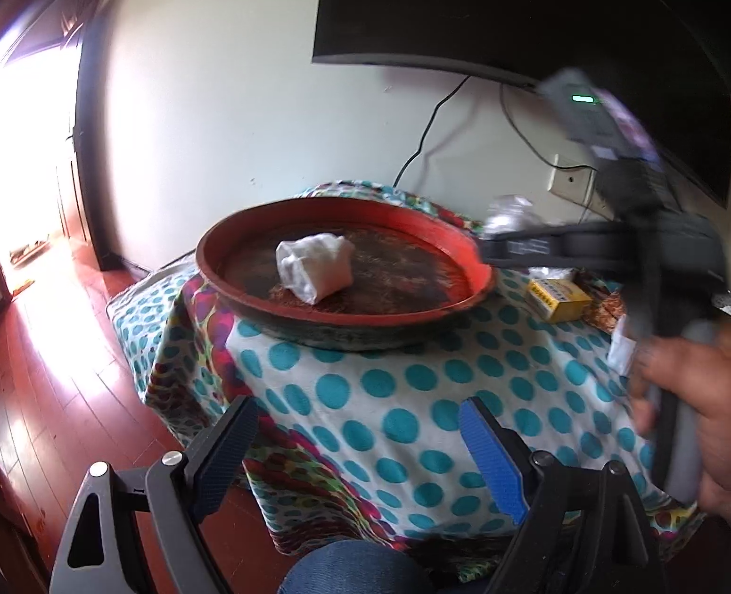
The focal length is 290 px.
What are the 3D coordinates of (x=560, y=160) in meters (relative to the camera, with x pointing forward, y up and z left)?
(0.436, 0.280, -0.389)

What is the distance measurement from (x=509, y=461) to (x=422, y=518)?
6.42 inches

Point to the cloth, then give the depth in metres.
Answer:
(316, 267), 0.244 metres

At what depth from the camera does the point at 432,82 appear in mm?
465

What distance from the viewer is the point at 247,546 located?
43.4 centimetres

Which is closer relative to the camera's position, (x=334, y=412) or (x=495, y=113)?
(x=334, y=412)

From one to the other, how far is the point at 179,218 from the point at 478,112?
3.491 feet

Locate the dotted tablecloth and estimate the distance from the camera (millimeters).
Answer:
(386, 401), 179 millimeters

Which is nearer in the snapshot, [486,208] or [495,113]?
[495,113]

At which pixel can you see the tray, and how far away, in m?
[438, 227], 0.401 m

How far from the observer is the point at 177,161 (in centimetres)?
81.4

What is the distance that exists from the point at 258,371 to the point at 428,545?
242mm

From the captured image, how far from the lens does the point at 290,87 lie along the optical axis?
56.9 cm

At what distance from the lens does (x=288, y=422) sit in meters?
0.22

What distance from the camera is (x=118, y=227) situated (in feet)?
3.99

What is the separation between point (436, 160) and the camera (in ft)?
1.80

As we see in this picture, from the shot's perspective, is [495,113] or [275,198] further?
[275,198]

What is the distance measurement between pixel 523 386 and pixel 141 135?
1471mm

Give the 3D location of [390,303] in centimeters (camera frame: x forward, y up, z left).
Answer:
(27.2, -0.6, -2.3)

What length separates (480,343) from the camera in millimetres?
239

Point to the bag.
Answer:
[509,213]
